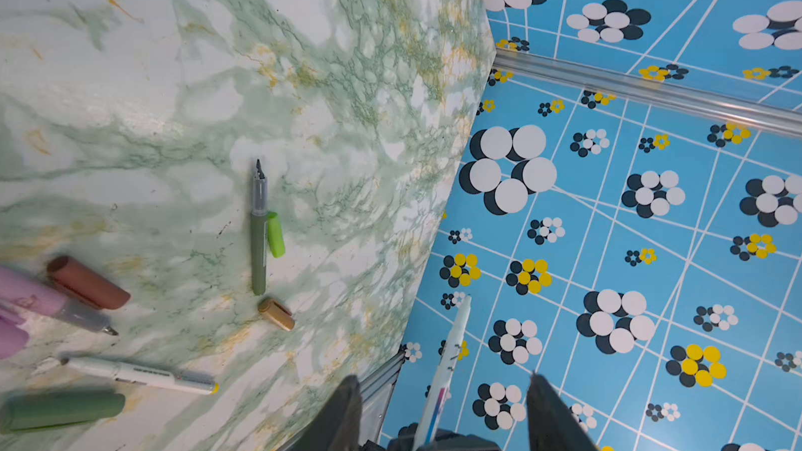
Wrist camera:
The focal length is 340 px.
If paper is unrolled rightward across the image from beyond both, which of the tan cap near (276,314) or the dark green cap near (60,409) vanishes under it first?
the dark green cap
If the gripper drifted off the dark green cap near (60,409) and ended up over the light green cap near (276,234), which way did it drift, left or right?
right
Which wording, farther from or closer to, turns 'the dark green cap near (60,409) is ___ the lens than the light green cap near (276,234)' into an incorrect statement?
farther from
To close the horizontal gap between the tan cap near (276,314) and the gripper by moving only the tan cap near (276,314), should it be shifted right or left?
right
